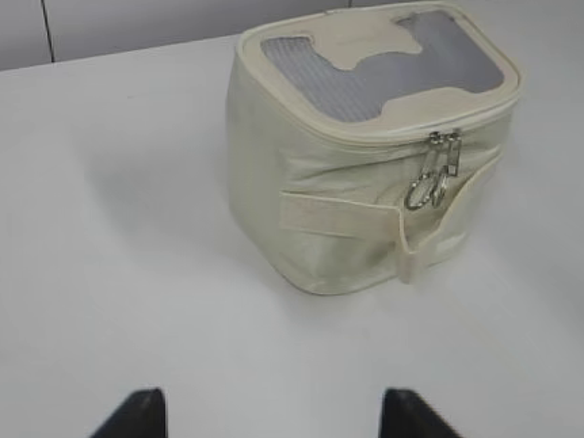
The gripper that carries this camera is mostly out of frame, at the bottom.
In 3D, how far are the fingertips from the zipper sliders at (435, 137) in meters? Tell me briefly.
roughly 0.265 m

